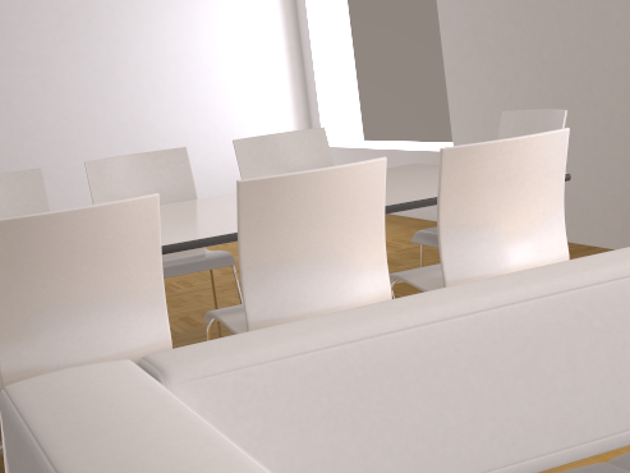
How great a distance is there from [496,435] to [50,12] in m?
8.25

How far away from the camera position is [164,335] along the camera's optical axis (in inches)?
127

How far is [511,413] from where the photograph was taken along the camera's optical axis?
1.63 m

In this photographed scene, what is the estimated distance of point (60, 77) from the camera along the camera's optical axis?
30.5 feet

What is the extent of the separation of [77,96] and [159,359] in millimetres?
8126

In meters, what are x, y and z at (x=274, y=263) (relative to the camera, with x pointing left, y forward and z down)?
(0.12, 3.32, 0.08)

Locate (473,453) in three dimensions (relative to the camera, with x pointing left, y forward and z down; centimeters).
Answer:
(-22, 160, 30)

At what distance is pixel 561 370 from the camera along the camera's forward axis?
1.66 m

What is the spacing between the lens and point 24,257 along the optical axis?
3.01 m

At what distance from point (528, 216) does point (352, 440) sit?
2226 millimetres

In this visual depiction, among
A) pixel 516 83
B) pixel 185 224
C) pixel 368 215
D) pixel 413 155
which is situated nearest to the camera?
pixel 368 215

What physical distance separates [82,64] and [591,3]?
15.4 ft

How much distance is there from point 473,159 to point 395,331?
1961mm

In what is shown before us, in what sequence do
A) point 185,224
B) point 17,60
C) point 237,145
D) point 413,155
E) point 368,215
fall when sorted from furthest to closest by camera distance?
point 17,60
point 413,155
point 237,145
point 185,224
point 368,215

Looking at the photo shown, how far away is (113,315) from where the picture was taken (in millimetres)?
3151

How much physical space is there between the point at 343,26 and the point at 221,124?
1.39 metres

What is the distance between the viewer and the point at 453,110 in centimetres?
778

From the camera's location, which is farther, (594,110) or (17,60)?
(17,60)

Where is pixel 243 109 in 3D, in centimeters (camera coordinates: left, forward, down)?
(63, 993, -112)

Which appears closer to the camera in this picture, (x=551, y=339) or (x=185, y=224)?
(x=551, y=339)

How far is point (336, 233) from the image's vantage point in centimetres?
337

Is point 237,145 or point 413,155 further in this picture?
point 413,155

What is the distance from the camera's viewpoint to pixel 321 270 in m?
3.38
